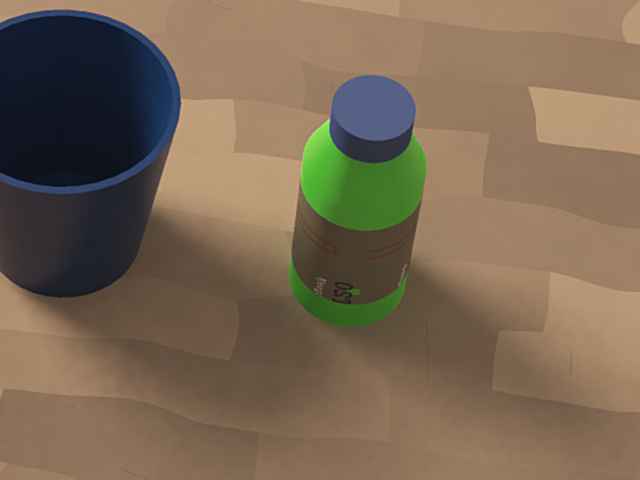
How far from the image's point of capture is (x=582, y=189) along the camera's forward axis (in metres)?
0.951

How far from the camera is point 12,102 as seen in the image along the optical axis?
89.3 cm

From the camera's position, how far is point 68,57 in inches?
34.93

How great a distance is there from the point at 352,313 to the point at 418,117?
0.110 meters

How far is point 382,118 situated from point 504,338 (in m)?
0.122

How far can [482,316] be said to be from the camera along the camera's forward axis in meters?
0.910

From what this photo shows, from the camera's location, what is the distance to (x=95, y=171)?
0.926m

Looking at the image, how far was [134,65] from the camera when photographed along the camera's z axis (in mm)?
878

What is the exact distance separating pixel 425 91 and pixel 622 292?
0.404 ft

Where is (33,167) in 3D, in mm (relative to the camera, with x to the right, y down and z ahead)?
(-113, -29, 922)

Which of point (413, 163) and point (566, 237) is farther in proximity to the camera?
point (566, 237)

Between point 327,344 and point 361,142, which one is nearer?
point 361,142

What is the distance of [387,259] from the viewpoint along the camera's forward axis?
871mm

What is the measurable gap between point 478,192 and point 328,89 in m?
0.079

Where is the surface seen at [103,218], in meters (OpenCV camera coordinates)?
(-0.078, -0.008, 0.849)

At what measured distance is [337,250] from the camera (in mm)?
864

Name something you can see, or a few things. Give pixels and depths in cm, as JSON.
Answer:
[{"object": "bottle", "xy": [358, 205], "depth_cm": 84.1}]

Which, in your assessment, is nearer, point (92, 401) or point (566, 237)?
point (92, 401)
